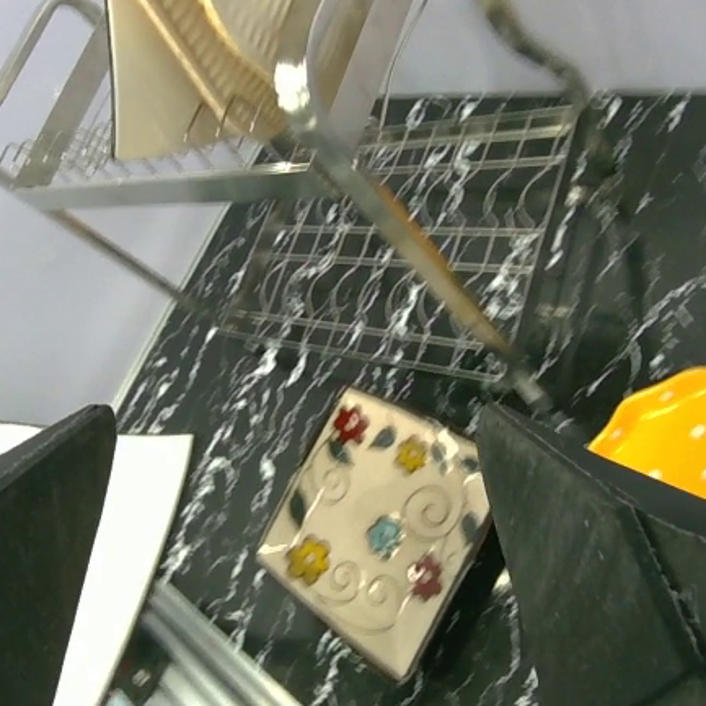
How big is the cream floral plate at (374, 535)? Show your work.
Actual size ≈ 20.7 cm
Edges: (328, 621), (434, 423)
Size in the image = sqrt((434 - 328)^2 + (621 - 423)^2) = 225 px
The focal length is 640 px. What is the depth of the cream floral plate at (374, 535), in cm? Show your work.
Distance from the camera = focal length * actual size / size in the image = 640 * 20.7 / 225 = 58.9 cm
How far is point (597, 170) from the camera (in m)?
0.65
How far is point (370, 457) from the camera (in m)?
0.64
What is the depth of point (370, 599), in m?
0.57
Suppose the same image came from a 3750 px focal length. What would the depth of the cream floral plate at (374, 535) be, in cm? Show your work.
Distance from the camera = focal length * actual size / size in the image = 3750 * 20.7 / 225 = 345.0 cm
